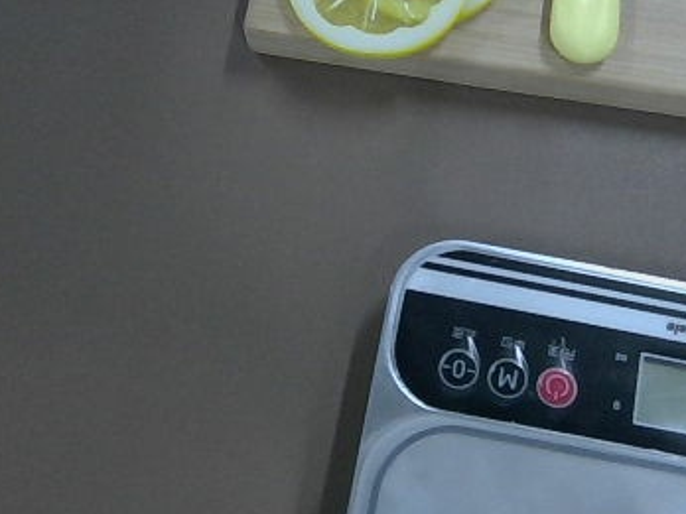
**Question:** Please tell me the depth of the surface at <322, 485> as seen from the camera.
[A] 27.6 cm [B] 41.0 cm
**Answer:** A

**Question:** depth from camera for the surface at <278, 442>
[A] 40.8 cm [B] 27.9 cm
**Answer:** B

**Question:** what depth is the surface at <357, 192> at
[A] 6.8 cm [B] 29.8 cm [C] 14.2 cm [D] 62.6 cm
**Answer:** B

